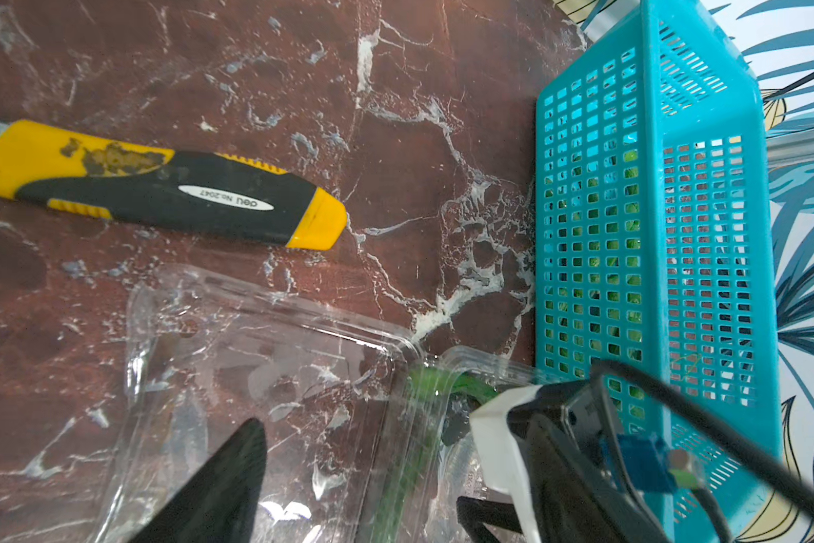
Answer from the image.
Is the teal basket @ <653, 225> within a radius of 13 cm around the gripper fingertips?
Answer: nope
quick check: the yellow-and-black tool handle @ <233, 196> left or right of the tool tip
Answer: left
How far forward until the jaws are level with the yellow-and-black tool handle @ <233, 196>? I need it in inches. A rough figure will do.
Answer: 3
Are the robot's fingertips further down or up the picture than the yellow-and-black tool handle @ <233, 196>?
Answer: down
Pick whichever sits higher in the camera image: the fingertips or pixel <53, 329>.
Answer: pixel <53, 329>
